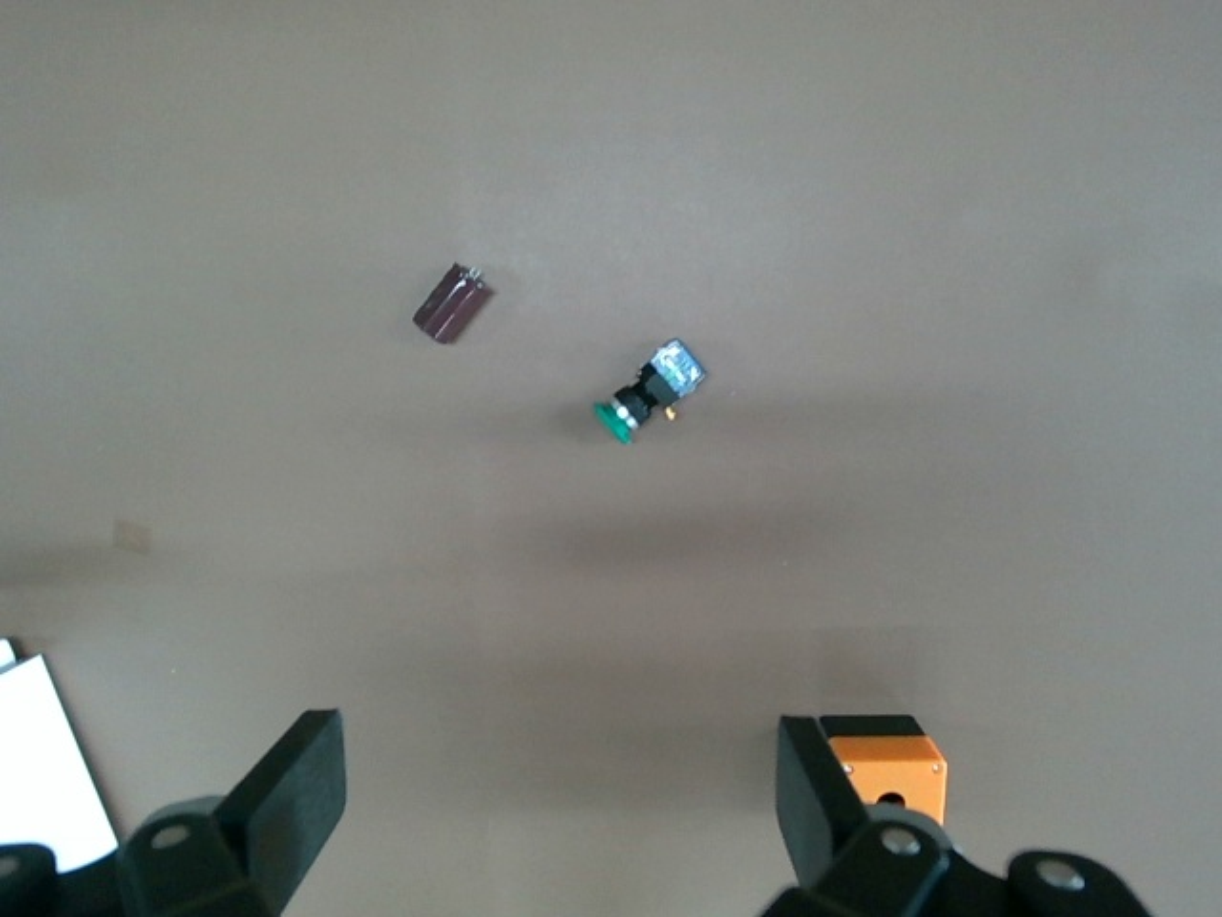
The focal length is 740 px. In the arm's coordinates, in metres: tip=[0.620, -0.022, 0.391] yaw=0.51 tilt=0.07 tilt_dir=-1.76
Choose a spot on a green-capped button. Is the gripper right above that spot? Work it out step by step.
Green-capped button: pixel (652, 396)
Spot straight below the gripper: (619, 452)
Offset right in the image ~ 0.024 m
Offset up in the image ~ 0.044 m
Image right, in the arm's axes = (cos(yaw), sin(yaw)) = (cos(0.51), sin(0.51)) = (0.873, 0.488)
Image up, in the arm's axes = (-sin(yaw), cos(yaw)) = (-0.488, 0.873)
Move = offset right * image right + offset up * image up = 0.024 * (0.873, 0.488) + 0.044 * (-0.488, 0.873) = (-0.001, 0.050) m
Goal = tip + move = (0.620, -0.022) + (-0.001, 0.050) = (0.619, 0.028) m
Distance to move = sqrt((-0.001)**2 + 0.050**2) = 0.050 m
Lined up (within 0.02 m)? 0.050 >= 0.02, so no
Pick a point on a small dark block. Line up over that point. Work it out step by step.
Small dark block: pixel (453, 302)
Spot straight below the gripper: (619, 452)
Offset right in the image ~ -0.113 m
Offset up in the image ~ 0.109 m
Image right, in the arm's axes = (cos(yaw), sin(yaw)) = (cos(0.51), sin(0.51)) = (0.873, 0.488)
Image up, in the arm's axes = (-sin(yaw), cos(yaw)) = (-0.488, 0.873)
Move = offset right * image right + offset up * image up = -0.113 * (0.873, 0.488) + 0.109 * (-0.488, 0.873) = (-0.152, 0.040) m
Goal = tip + move = (0.620, -0.022) + (-0.152, 0.040) = (0.468, 0.018) m
Distance to move = sqrt((-0.152)**2 + 0.040**2) = 0.157 m
Lined up to begin with (within 0.02 m)? 0.157 >= 0.02, so no
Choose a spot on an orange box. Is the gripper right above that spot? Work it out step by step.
Orange box: pixel (883, 761)
Spot straight below the gripper: (619, 452)
Offset right in the image ~ 0.189 m
Offset up in the image ~ -0.216 m
Image right, in the arm's axes = (cos(yaw), sin(yaw)) = (cos(0.51), sin(0.51)) = (0.873, 0.488)
Image up, in the arm's axes = (-sin(yaw), cos(yaw)) = (-0.488, 0.873)
Move = offset right * image right + offset up * image up = 0.189 * (0.873, 0.488) + (-0.216) * (-0.488, 0.873) = (0.270, -0.096) m
Goal = tip + move = (0.620, -0.022) + (0.270, -0.096) = (0.890, -0.118) m
Distance to move = sqrt(0.270**2 + (-0.096)**2) = 0.287 m
Lined up (within 0.02 m)? 0.287 >= 0.02, so no
